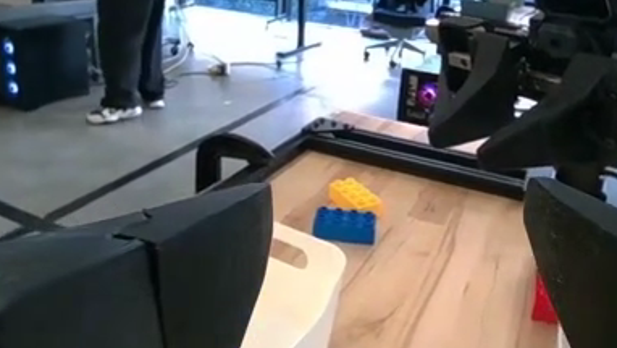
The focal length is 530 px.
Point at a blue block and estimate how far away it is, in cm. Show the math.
Pixel: (341, 225)
Opposite edges: (313, 222), (376, 230)
Size in the image = √((376 - 313)² + (230 - 222)²) = 64 px
True size ≈ 6.5 cm
Distance = focal length · true size / size in the image = 530 · 6.5 / 64 = 53.8 cm
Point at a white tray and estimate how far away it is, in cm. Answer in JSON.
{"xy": [281, 308], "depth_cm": 40.9}
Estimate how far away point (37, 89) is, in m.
3.169
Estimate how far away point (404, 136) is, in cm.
79.9
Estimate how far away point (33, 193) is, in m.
2.231
